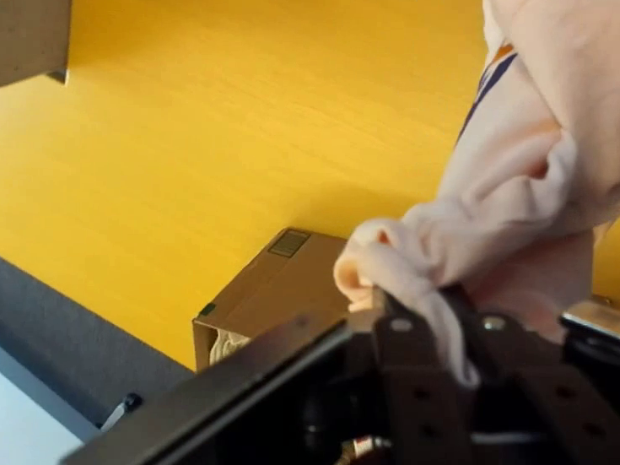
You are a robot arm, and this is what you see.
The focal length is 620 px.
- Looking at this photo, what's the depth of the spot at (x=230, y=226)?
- 1.018 meters
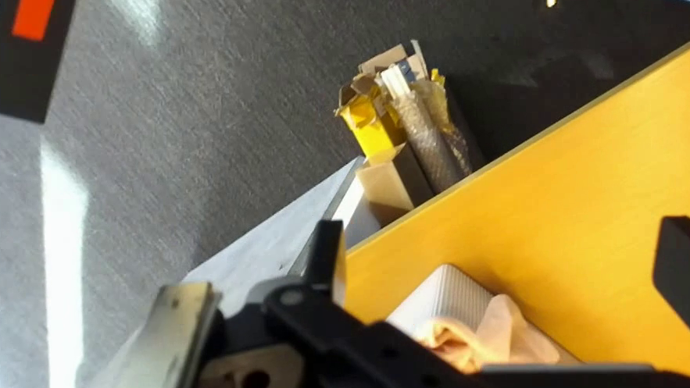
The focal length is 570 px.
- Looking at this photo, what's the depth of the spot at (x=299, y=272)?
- 1.072 meters
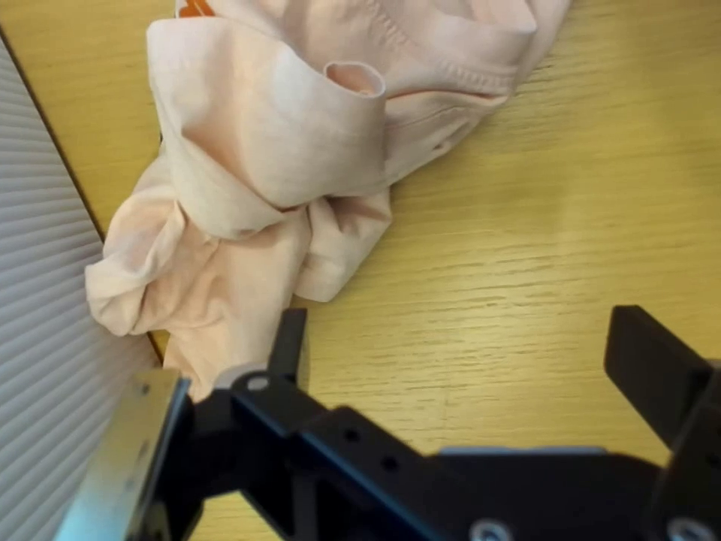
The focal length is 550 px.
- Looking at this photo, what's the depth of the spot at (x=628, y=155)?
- 0.267 meters
